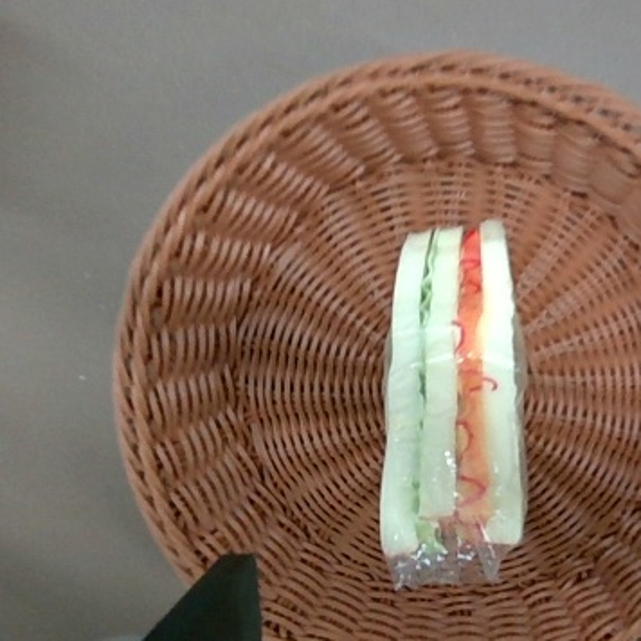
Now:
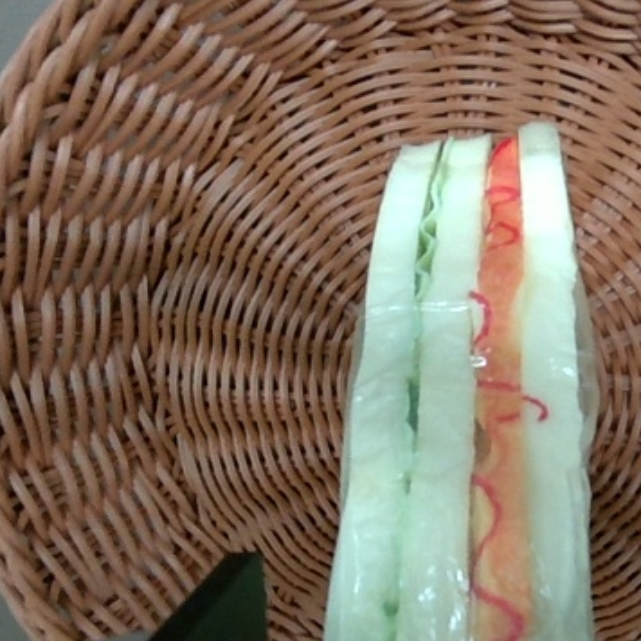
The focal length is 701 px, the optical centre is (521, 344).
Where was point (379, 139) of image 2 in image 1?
[391, 228]
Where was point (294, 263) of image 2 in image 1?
[336, 307]
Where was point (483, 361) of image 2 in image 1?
[461, 359]
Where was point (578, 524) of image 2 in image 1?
[514, 442]
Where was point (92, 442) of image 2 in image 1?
[200, 427]
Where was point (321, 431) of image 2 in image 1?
[352, 418]
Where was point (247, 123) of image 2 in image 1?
[305, 217]
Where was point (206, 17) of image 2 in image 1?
[290, 159]
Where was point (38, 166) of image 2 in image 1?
[186, 249]
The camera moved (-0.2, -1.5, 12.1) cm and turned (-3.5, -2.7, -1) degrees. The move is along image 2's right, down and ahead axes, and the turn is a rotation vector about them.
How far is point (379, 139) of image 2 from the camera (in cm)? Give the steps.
In image 1: (391, 228)
Lens distortion: small
Corrected for the turn = (391, 228) rotated by (3.5, 2.7, 1) degrees = (426, 183)
Disparity in x = 426 − 379 = 47 px
Pixels from centre = 426 − 521 = -95 px
Depth = (focal length × move right − pixels from centre × move ahead) / disparity = (701 × (-0.2) − (-95) × 12.1) / 47 = (-140.2 − (-1149.5)) / 47 = 1009.3 / 47 = 21.5 cm
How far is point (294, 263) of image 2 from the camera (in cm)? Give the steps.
In image 1: (336, 307)
Lens distortion: small
Corrected for the turn = (336, 307) rotated by (3.5, 2.7, 1) degrees = (371, 262)
Disparity in x = 371 − 294 = 77 px
Pixels from centre = 371 − 521 = -150 px
Depth = (focal length × move right − pixels from centre × move ahead) / disparity = (701 × (-0.2) − (-150) × 12.1) / 77 = (-140.2 − (-1815)) / 77 = 1674.8 / 77 = 21.8 cm
